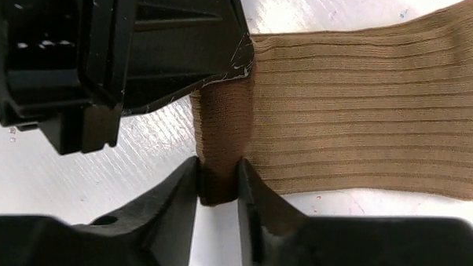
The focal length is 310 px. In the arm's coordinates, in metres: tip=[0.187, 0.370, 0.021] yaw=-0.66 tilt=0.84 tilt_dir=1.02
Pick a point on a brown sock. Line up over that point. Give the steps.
Brown sock: at (367, 108)
Spot straight below the gripper: (217, 164)
Offset right in the image ~ 0.071 m
Offset up in the image ~ 0.026 m
Image right, in the arm's axes = (cos(yaw), sin(yaw)) = (cos(-0.66), sin(-0.66)) = (0.790, -0.613)
Image up, in the arm's axes = (-sin(yaw), cos(yaw)) = (0.613, 0.790)
Move = offset right * image right + offset up * image up = 0.071 * (0.790, -0.613) + 0.026 * (0.613, 0.790) = (0.072, -0.023) m
Target = tip + move = (0.187, 0.370) + (0.072, -0.023) = (0.259, 0.347) m
Distance to move = sqrt(0.072**2 + (-0.023)**2) = 0.076 m
Lined up to begin with (within 0.02 m)? 0.076 >= 0.02, so no
